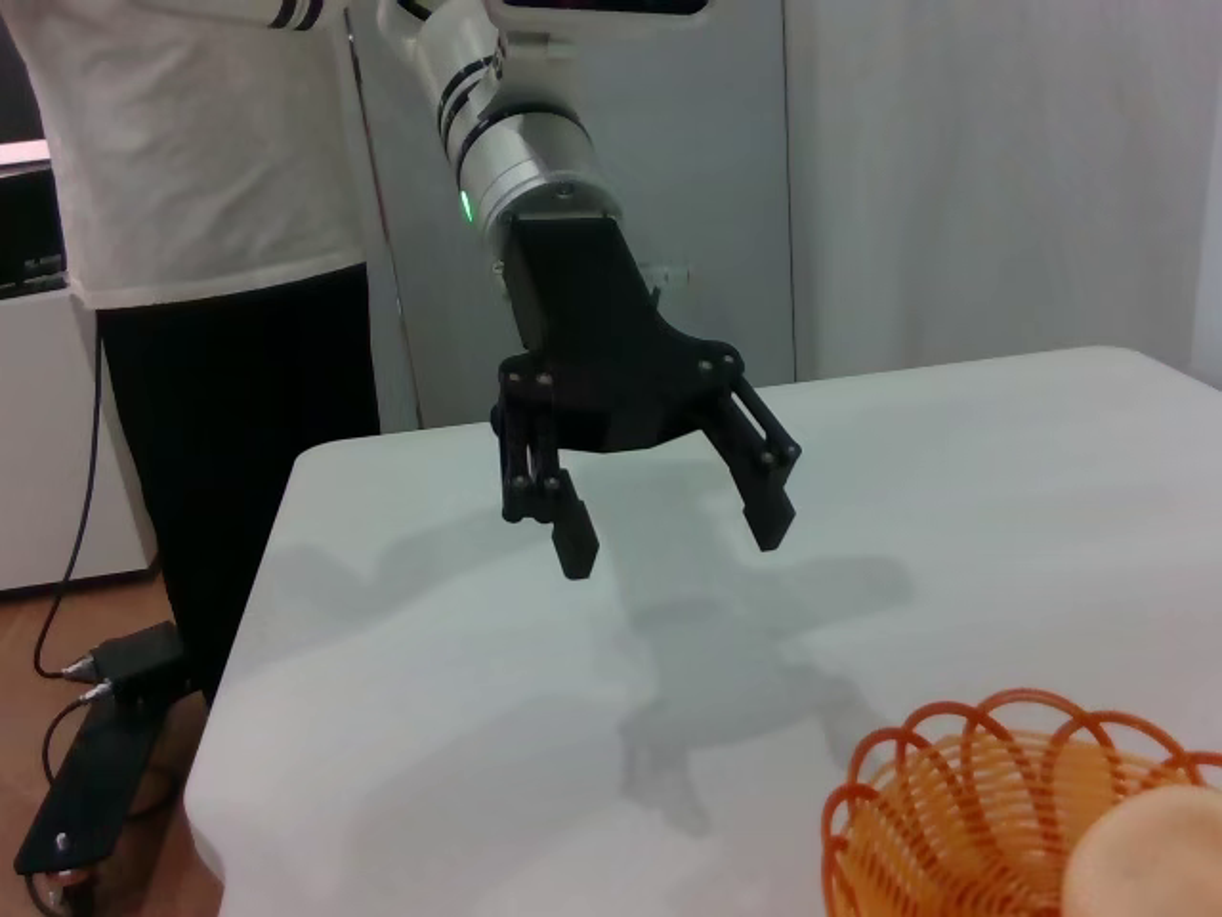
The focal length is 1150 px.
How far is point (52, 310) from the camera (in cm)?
193.1
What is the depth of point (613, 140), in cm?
174.4
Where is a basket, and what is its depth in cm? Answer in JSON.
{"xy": [965, 826], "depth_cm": 36.4}
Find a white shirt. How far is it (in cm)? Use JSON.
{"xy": [197, 128], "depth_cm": 95.3}
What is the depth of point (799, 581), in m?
0.562
